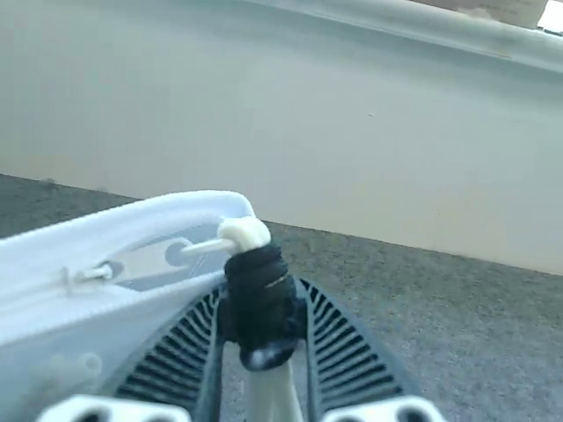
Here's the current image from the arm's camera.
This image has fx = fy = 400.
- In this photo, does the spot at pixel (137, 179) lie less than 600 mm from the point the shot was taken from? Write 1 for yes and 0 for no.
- 1
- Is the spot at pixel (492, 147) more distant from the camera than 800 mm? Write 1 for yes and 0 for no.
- 0
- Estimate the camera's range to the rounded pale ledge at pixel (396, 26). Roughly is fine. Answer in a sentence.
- The camera sees the rounded pale ledge at pixel (396, 26) at a depth of 406 mm.
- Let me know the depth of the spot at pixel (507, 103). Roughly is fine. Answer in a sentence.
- Measured from the camera, the spot at pixel (507, 103) is 464 mm away.
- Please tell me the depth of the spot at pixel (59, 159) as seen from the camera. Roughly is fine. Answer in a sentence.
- In this image, the depth of the spot at pixel (59, 159) is roughly 443 mm.
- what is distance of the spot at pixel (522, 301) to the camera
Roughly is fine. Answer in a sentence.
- The distance between the camera and the spot at pixel (522, 301) comes out to 490 mm.
